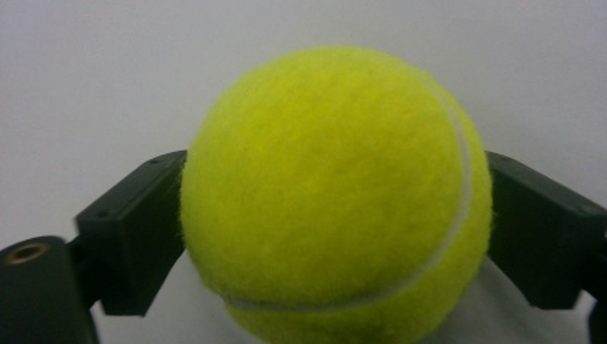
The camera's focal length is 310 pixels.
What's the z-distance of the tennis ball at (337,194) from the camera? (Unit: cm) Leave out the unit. 3.9
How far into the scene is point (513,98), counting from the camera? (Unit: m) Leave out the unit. 0.106
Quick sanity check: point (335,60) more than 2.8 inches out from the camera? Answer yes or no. no
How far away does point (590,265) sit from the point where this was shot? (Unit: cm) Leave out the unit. 6.1
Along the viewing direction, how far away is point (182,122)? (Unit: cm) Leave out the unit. 12.7
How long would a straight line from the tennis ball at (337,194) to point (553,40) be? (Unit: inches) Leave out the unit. 4.7
